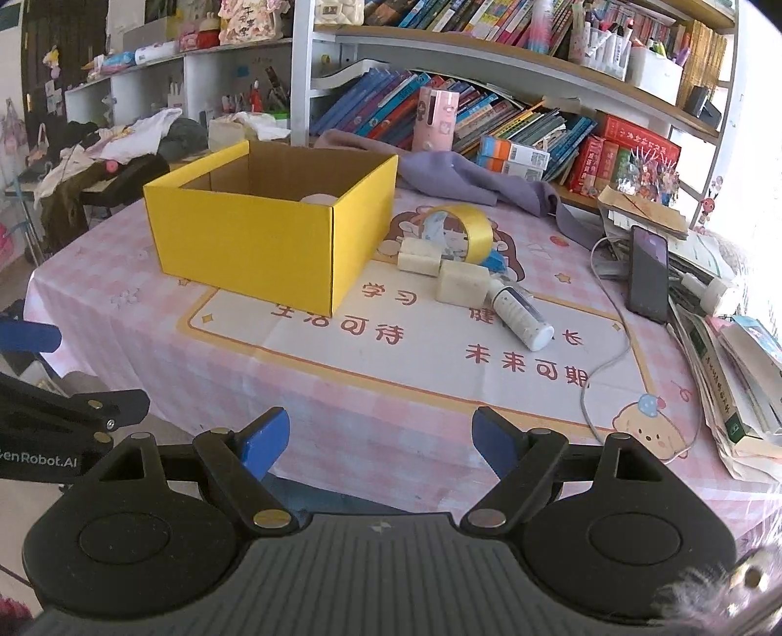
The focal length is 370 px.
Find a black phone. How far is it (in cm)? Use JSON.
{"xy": [647, 294], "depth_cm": 42.0}
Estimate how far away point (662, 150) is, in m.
0.56
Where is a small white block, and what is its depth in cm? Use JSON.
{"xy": [463, 283], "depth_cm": 36.9}
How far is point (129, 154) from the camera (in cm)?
66.1
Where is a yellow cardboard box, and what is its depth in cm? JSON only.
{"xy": [229, 221], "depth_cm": 31.2}
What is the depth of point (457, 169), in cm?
62.3
